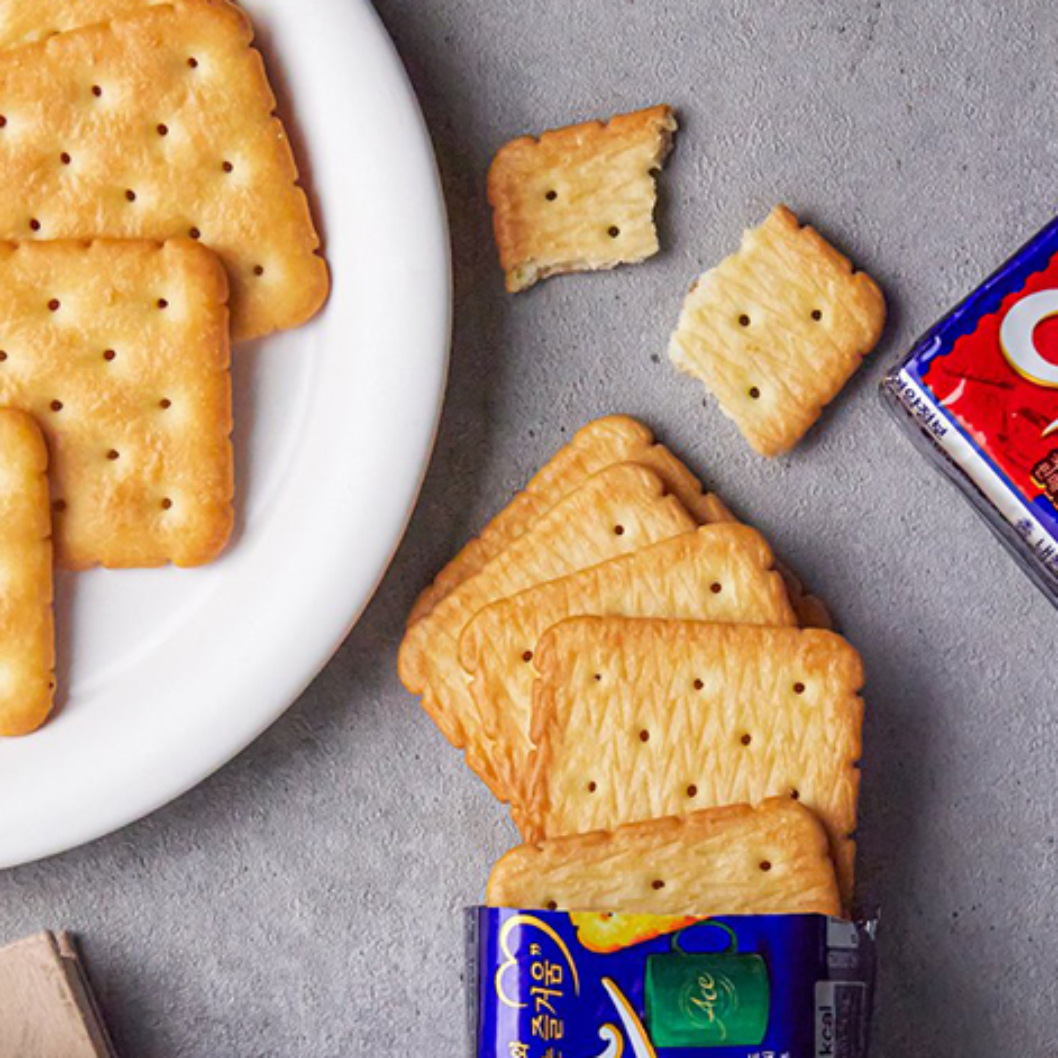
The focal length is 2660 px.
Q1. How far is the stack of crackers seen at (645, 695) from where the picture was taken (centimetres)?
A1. 48

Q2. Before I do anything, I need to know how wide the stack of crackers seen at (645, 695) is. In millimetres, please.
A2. 66

